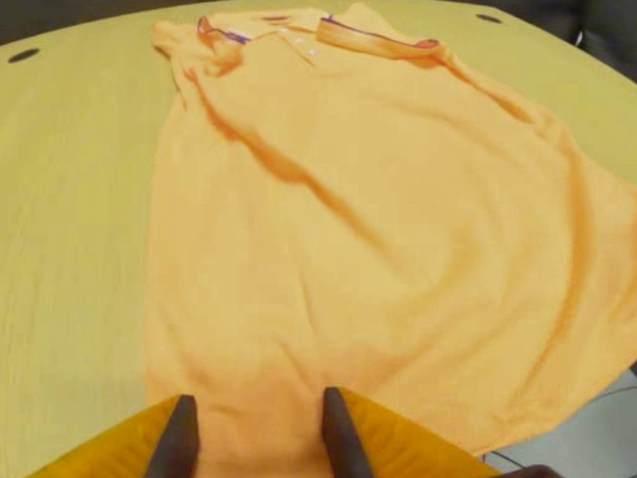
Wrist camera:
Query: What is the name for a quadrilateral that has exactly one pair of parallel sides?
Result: A trapezoid (or trapezium)
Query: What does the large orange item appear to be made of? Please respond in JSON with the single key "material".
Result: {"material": "fabric"}
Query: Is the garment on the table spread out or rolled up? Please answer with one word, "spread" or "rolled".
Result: Spread
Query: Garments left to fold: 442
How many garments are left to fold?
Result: There are 442 garments left to fold.
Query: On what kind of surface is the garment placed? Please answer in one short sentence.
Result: The garment is placed on a yellowish tabletop.
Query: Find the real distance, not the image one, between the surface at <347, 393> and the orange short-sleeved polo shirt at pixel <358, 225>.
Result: It's about 11 centimetres.
